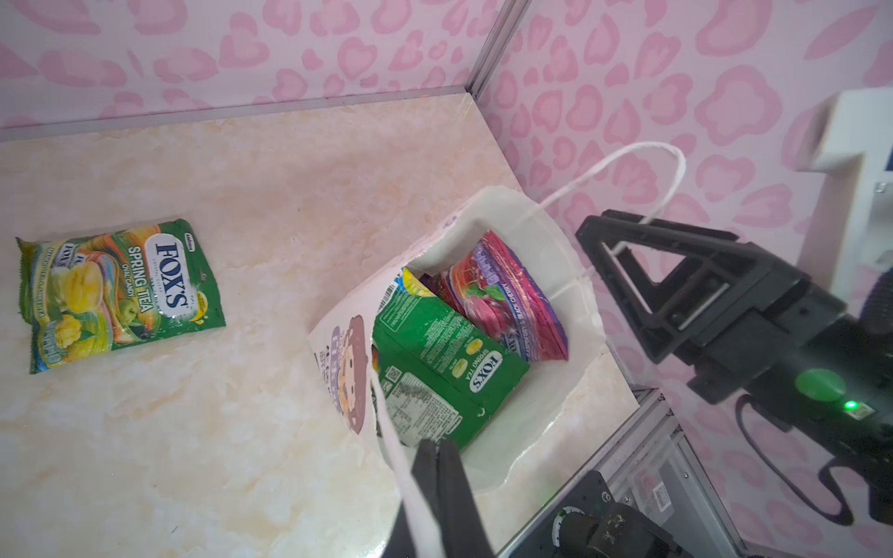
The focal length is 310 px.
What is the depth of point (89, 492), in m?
0.31
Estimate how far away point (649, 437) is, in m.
0.57
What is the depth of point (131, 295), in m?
0.35
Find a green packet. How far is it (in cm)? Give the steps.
Pixel: (119, 289)
Opposite edges: (108, 233), (127, 346)
Apparent size = √((127 - 108)² + (346 - 233)²) = 115 px
Physical size ≈ 12.3 cm
Distance = focal length · physical size / apparent size = 310 · 12.3 / 115 = 33.2 cm
